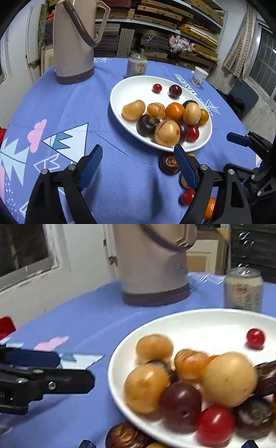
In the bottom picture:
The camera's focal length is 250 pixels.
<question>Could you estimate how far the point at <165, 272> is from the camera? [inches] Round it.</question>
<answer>Roughly 19 in from the viewpoint.</answer>
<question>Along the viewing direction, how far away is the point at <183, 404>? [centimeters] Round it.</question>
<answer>19 cm, roughly.</answer>
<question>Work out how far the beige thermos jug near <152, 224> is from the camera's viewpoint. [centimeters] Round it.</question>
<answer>Approximately 43 cm.</answer>
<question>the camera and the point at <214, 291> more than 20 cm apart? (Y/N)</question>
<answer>Y.</answer>
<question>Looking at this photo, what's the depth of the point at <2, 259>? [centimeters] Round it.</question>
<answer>Somewhere near 126 cm.</answer>
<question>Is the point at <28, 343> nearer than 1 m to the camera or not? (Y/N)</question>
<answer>Y.</answer>
